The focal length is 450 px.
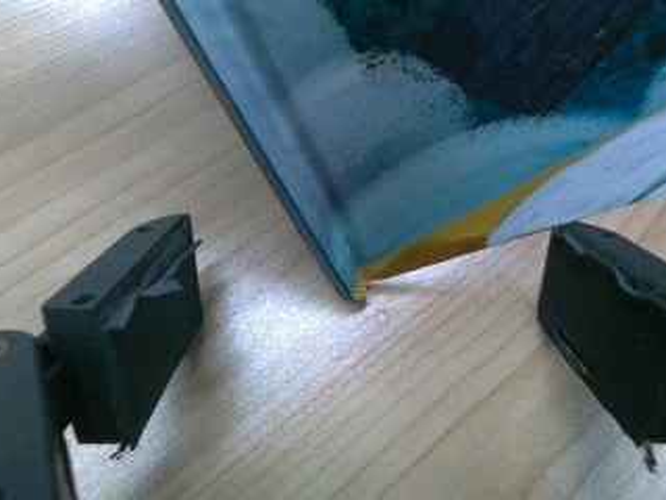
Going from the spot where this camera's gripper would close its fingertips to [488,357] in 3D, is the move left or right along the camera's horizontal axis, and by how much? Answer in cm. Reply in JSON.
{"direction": "right", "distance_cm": 2.2}

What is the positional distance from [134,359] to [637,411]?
3.00 inches

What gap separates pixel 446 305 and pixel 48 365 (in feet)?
0.25

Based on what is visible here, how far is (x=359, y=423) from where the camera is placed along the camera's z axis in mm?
93

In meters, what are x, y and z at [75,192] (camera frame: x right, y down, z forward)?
(-0.065, -0.014, 0.114)

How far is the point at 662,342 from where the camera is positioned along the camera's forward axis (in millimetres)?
61

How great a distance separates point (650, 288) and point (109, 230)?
0.11 metres

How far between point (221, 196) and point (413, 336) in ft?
0.19

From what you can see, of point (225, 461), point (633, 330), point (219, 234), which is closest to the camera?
point (633, 330)

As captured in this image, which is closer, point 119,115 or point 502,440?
point 502,440

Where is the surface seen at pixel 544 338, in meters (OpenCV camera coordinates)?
(0.048, 0.020, 0.101)

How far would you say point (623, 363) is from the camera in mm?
68

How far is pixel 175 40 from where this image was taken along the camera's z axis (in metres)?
0.14

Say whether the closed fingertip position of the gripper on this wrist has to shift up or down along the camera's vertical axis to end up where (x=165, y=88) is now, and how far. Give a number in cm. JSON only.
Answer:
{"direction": "up", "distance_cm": 5.3}

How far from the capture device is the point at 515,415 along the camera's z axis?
0.09m

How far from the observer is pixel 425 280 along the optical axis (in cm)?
10.6

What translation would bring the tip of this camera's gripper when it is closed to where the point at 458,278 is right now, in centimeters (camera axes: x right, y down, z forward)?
(1.8, 0.0, -0.6)

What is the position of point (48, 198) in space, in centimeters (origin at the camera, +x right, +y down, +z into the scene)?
(-7.1, -1.3, 11.3)

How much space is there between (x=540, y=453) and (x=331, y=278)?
2.20 inches

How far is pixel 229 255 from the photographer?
108 mm

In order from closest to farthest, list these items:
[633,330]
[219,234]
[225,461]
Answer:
[633,330]
[225,461]
[219,234]

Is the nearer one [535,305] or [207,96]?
[535,305]

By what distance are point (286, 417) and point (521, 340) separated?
0.179ft

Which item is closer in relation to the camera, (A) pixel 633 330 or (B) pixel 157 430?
(A) pixel 633 330

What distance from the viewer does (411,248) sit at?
95 millimetres

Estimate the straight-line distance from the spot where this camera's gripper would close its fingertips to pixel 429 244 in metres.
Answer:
0.02

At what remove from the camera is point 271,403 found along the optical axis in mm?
94
